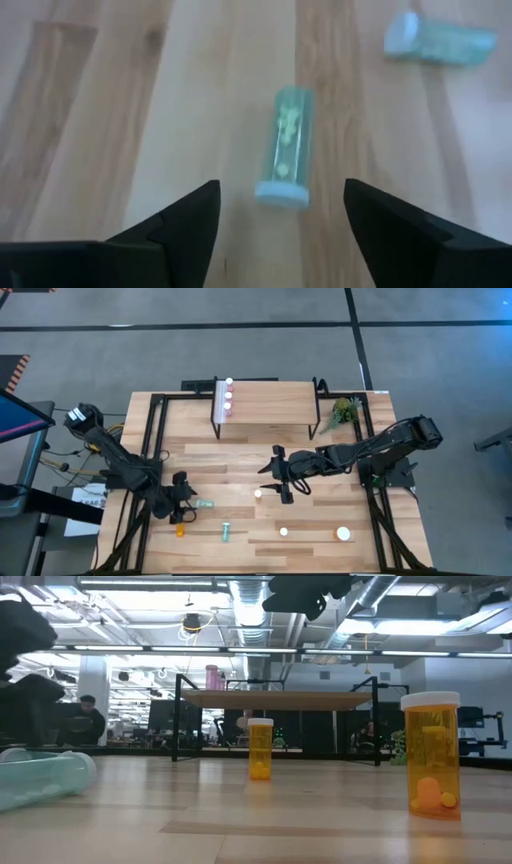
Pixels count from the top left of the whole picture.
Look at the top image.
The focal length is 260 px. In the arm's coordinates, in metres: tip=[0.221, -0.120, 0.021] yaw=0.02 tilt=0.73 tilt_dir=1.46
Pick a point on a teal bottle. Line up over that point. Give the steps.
Teal bottle: at (285, 148)
Spot straight below the gripper: (275, 199)
Gap right in the image ~ 0.009 m
Gap up in the image ~ 0.030 m
Image right, in the arm's axes = (cos(yaw), sin(yaw)) = (cos(0.02), sin(0.02)) = (1.000, 0.020)
Image up, in the arm's axes = (-sin(yaw), cos(yaw)) = (-0.020, 1.000)
Move = gap right * image right + gap up * image up = 0.009 * (1.000, 0.020) + 0.030 * (-0.020, 1.000) = (0.008, 0.030) m
Goal = tip + move = (0.221, -0.120) + (0.008, 0.030) = (0.229, -0.090) m
Length of the move = sqrt(0.008**2 + 0.030**2) = 0.031 m
Lined up to begin with (within 0.02 m)? 0.031 >= 0.02, so no
